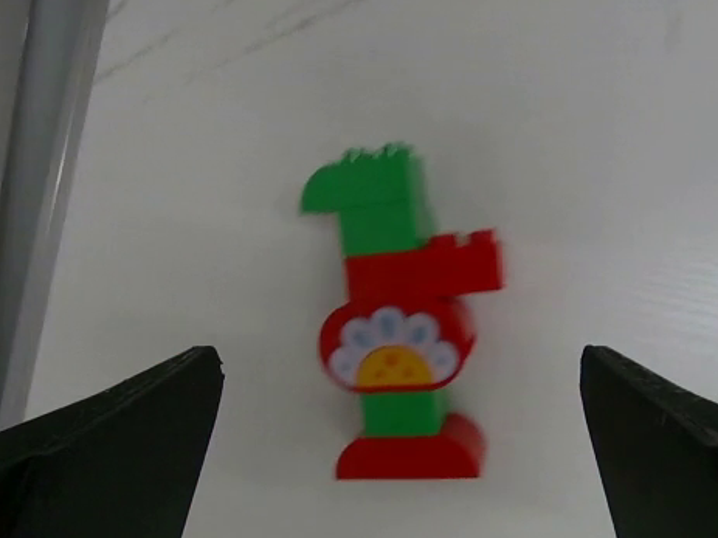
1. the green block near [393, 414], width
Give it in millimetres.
18
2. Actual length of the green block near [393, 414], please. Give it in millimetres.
35
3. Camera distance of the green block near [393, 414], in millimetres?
255
